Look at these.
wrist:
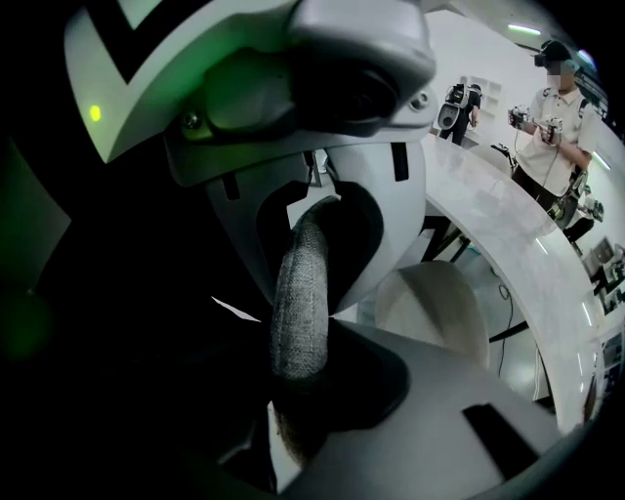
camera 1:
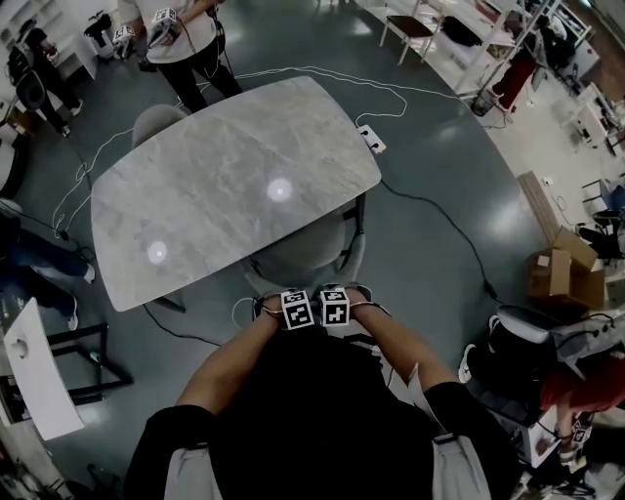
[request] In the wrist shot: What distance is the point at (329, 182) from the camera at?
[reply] 168cm
